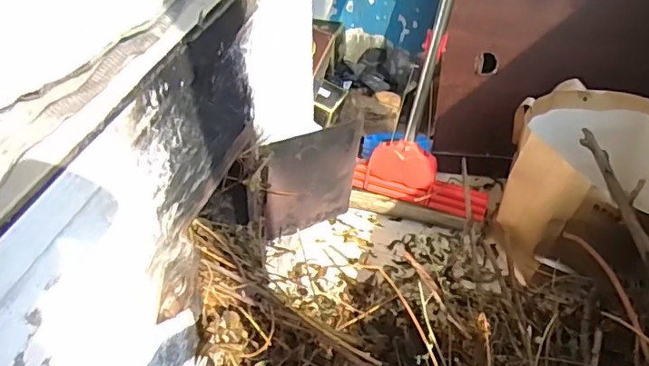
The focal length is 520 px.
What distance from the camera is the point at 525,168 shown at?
96.0 cm

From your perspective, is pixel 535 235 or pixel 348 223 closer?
pixel 535 235

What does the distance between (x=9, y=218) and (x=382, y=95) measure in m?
1.103

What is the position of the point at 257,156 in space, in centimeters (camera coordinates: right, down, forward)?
(-9.8, -3.8, 76.2)

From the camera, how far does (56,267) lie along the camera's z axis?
390 millimetres

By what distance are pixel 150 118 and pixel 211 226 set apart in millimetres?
368

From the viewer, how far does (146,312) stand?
0.538 m

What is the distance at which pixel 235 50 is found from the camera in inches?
25.88

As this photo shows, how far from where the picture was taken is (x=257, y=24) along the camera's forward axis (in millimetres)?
831

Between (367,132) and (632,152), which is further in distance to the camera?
(367,132)

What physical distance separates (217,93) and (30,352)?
34.7 centimetres

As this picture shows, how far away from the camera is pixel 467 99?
47.64 inches

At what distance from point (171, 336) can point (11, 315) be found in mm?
260

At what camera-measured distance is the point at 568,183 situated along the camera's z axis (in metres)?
0.904

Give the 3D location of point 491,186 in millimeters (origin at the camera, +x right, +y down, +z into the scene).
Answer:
(393, 9, 1224)

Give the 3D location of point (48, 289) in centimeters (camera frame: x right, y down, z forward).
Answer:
(-20.4, 7.8, 38.7)

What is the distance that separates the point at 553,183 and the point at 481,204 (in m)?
0.197

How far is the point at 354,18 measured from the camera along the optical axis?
1352 mm

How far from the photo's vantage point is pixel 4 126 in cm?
36.2

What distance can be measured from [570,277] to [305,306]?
0.475m

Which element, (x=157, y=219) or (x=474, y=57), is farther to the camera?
(x=474, y=57)

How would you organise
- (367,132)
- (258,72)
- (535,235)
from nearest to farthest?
(258,72) → (535,235) → (367,132)

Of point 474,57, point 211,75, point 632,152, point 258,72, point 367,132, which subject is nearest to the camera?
point 211,75
